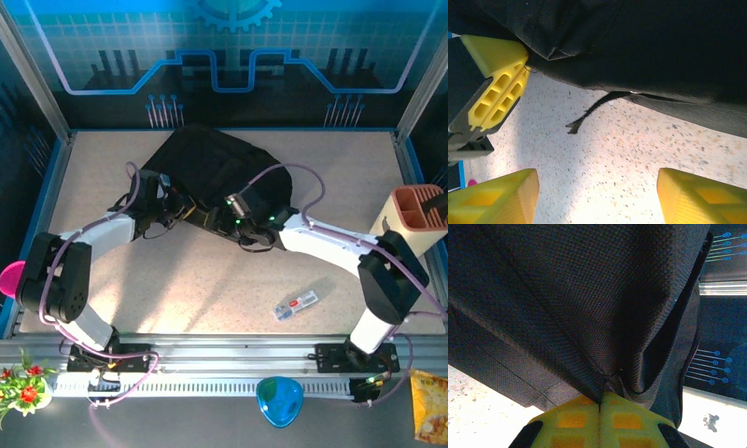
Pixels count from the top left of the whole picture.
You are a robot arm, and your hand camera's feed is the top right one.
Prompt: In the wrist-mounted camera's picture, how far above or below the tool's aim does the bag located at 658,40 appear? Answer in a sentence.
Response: Moving 0.057m up aligns it.

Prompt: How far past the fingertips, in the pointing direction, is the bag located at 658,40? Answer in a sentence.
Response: The bag located at 658,40 is 0.047m ahead.

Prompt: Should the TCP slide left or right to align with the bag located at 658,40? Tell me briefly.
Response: Right.

